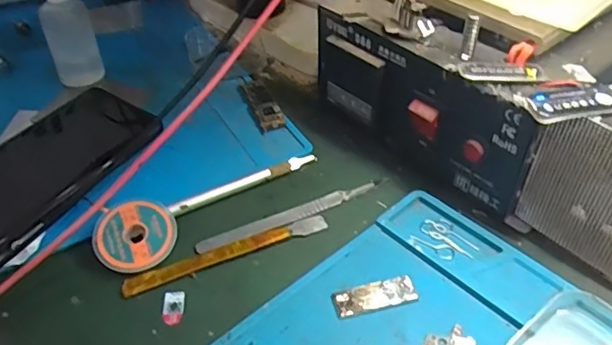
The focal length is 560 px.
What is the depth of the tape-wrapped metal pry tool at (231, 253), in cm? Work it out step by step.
Edges: (120, 291), (324, 219)
Actual span across the line of sight ≈ 12.2 cm
Span in the image = sqrt((324 - 120)^2 + (291 - 219)^2) = 216 px
Distance from the camera = focal length * actual span / span in the image = 560 * 12.2 / 216 = 31.6 cm
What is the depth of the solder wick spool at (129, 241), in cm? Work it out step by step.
Edges: (91, 237), (177, 237)
Actual span across the line of sight ≈ 4.8 cm
Span in the image = 177 - 91 = 86 px
Distance from the camera = focal length * actual span / span in the image = 560 * 4.8 / 86 = 31.3 cm
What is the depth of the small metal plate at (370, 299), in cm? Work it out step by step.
Edges: (334, 306), (414, 286)
Actual span across the line of sight ≈ 4.3 cm
Span in the image = sqrt((414 - 334)^2 + (306 - 286)^2) = 82 px
Distance from the camera = focal length * actual span / span in the image = 560 * 4.3 / 82 = 29.4 cm
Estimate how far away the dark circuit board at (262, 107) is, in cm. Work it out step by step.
Edges: (248, 82), (276, 129)
Actual span across the line of sight ≈ 4.1 cm
Span in the image = sqrt((276 - 248)^2 + (129 - 82)^2) = 55 px
Distance from the camera = focal length * actual span / span in the image = 560 * 4.1 / 55 = 41.7 cm
